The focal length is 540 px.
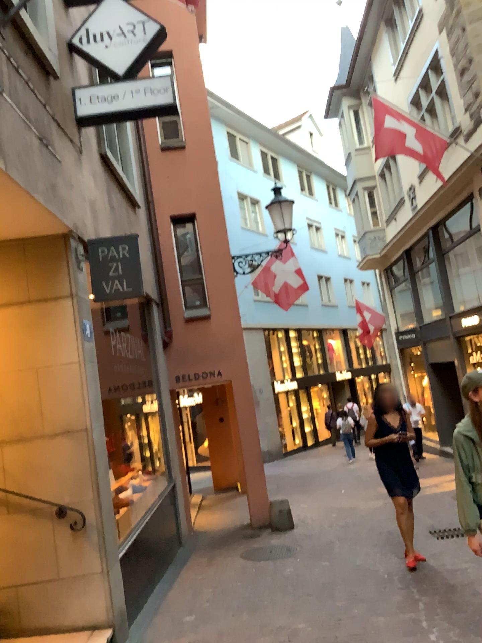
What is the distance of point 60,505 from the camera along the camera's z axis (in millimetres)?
3867

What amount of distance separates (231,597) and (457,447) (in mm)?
2655

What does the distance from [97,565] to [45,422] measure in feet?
3.56

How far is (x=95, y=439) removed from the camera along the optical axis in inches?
156

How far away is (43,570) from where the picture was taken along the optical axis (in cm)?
380

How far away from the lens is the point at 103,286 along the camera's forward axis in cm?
423

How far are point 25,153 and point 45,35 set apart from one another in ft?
4.29

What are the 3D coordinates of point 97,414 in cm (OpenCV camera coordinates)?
(-108, 76, 408)

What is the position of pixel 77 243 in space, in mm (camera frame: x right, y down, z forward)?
(-1259, -551, 4180)

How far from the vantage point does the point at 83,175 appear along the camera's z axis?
4441 millimetres

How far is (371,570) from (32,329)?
3.53 m

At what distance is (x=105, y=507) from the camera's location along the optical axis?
389 centimetres

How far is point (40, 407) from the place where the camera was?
3.96 meters

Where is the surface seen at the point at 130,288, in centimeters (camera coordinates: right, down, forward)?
(-85, -20, 421)

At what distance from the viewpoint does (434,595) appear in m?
4.08

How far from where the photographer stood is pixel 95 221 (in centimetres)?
444
